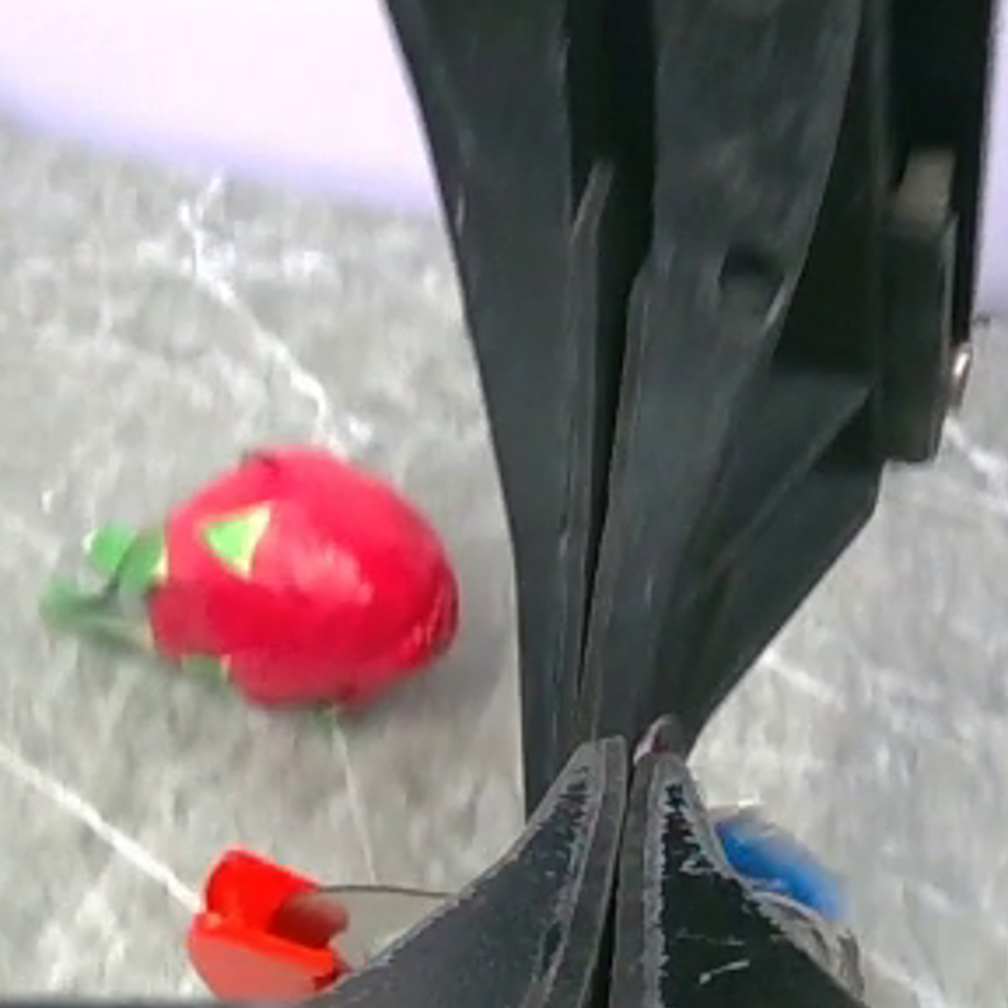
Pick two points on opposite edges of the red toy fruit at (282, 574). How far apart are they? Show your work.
Actual size ≈ 10.6 cm
Opposite edges: (161, 525), (450, 642)
Size in the image = √((450 - 161)² + (642 - 525)²) = 312 px
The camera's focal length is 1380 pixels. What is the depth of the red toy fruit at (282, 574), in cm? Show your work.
Distance from the camera = focal length × actual size / size in the image = 1380 × 10.6 / 312 = 46.9 cm
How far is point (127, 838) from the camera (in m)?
0.485
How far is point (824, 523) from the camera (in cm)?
20.0
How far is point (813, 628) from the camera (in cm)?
57.4
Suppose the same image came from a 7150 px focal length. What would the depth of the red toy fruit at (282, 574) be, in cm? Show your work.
Distance from the camera = focal length × actual size / size in the image = 7150 × 10.6 / 312 = 242.9 cm
